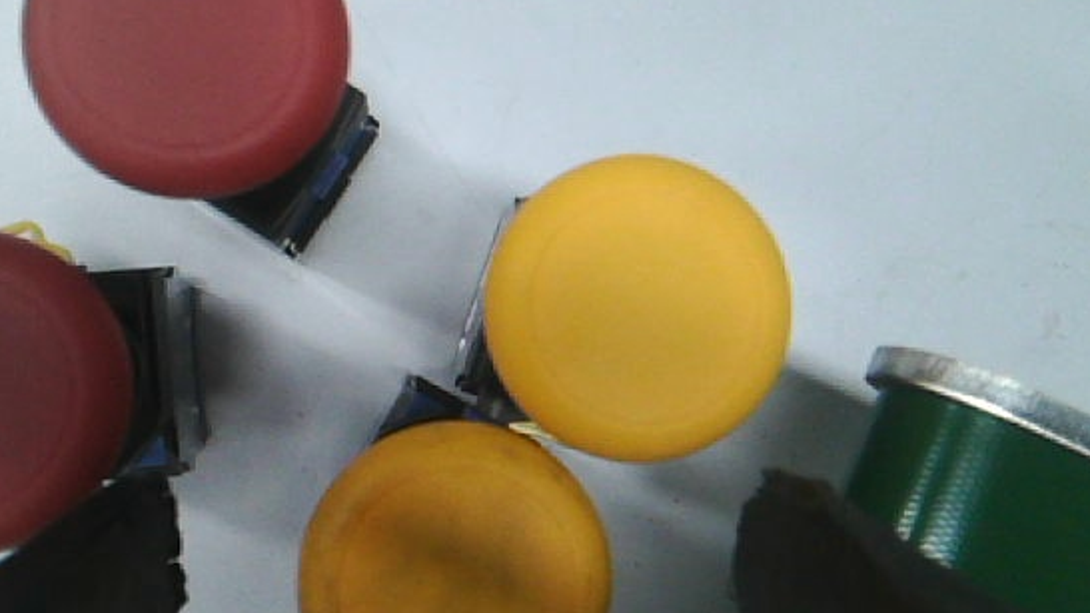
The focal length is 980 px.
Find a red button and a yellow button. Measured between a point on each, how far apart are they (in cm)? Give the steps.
Red button: pixel (188, 36), depth ≈ 11.6 cm
Yellow button: pixel (454, 590), depth ≈ 11.7 cm
Offset in the image plane ≈ 7.3 cm
Depth offset = 11.7 − 11.6 = 0.1 cm
Total distance = √(offset in the image plane² + depth offset²) = √(7.3² + 0.1²) = 7.3 cm
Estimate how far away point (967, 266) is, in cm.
20.2
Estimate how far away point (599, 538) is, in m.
0.121
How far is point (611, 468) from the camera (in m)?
0.195
